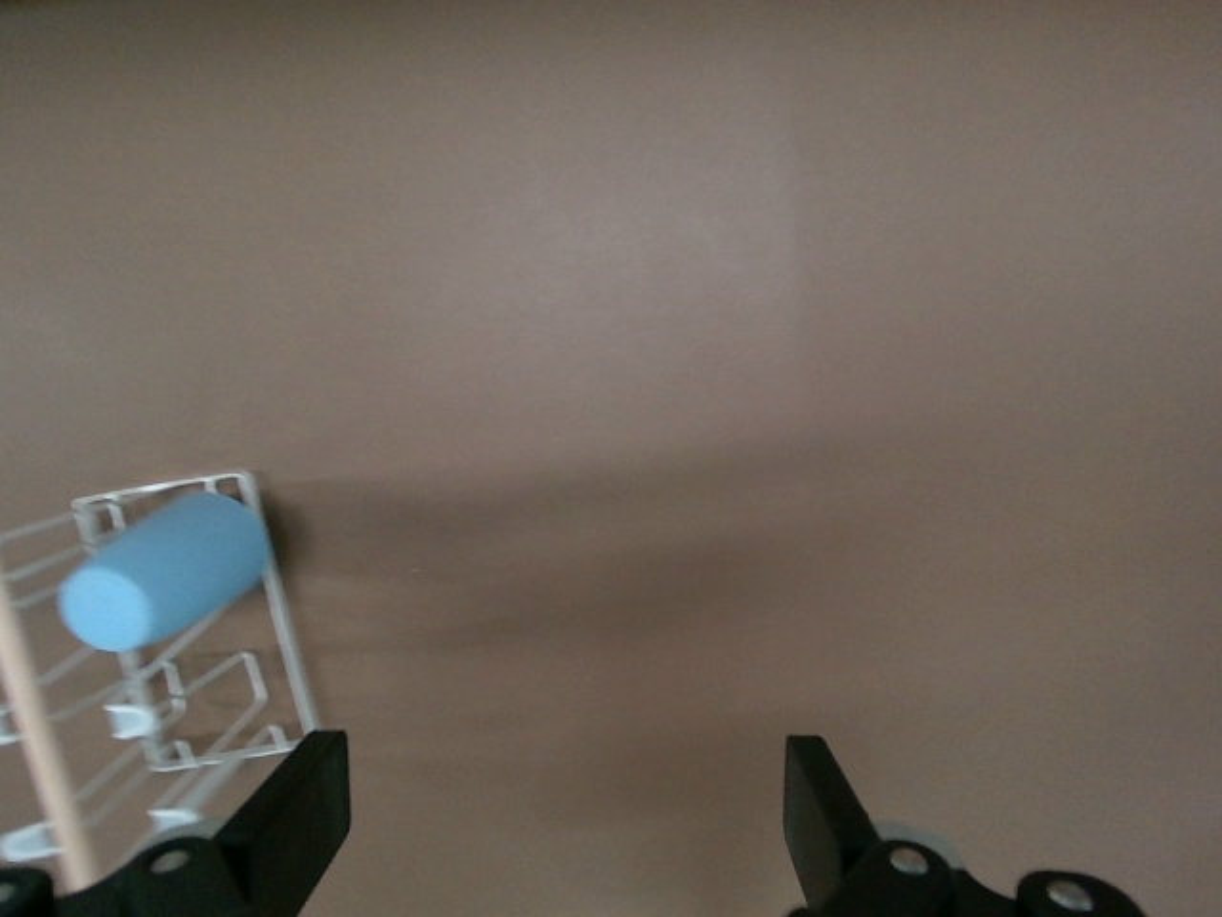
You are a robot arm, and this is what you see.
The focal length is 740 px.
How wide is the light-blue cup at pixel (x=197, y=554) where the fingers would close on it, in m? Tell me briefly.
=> The real width of the light-blue cup at pixel (x=197, y=554) is roughly 0.071 metres.
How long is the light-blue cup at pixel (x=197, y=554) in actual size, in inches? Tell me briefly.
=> Lengthwise, the light-blue cup at pixel (x=197, y=554) comes in at around 5.8 inches.
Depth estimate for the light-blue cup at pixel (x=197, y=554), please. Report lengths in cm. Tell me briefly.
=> The camera is separated from the light-blue cup at pixel (x=197, y=554) by 48.0 centimetres.
